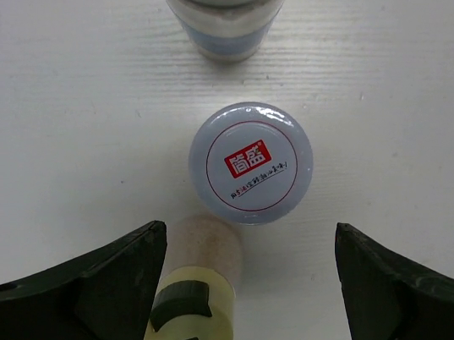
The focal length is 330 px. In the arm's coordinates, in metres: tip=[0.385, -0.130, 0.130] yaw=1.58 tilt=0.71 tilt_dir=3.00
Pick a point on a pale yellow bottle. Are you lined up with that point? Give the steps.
Pale yellow bottle: pixel (193, 325)
Where the gripper would land if lowered vertically: (245, 219)
Error right in the image ≈ -0.028 m
Error up in the image ≈ -0.053 m
Image right, in the arm's axes = (cos(yaw), sin(yaw)) = (cos(1.58), sin(1.58)) = (-0.009, 1.000)
Image up, in the arm's axes = (-sin(yaw), cos(yaw)) = (-1.000, -0.009)
Move = error right × image right + error up × image up = -0.028 × (-0.009, 1.000) + (-0.053) × (-1.000, -0.009) = (0.053, -0.028) m
Target = tip + move = (0.385, -0.130) + (0.053, -0.028) = (0.438, -0.158) m
Distance to move = √(0.053² + (-0.028)²) = 0.060 m
Lined up (within 0.02 m)? 0.060 ≥ 0.02, so no
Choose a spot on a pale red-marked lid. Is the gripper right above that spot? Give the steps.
Pale red-marked lid: pixel (250, 162)
Where the gripper would land if lowered vertically: (245, 219)
Error right in the image ≈ 0.002 m
Error up in the image ≈ 0.028 m
Image right, in the arm's axes = (cos(yaw), sin(yaw)) = (cos(1.58), sin(1.58)) = (-0.009, 1.000)
Image up, in the arm's axes = (-sin(yaw), cos(yaw)) = (-1.000, -0.009)
Move = error right × image right + error up × image up = 0.002 × (-0.009, 1.000) + 0.028 × (-1.000, -0.009) = (-0.028, 0.002) m
Target = tip + move = (0.385, -0.130) + (-0.028, 0.002) = (0.357, -0.128) m
Distance to move = √((-0.028)² + 0.002²) = 0.028 m
Lined up (within 0.02 m)? 0.028 ≥ 0.02, so no
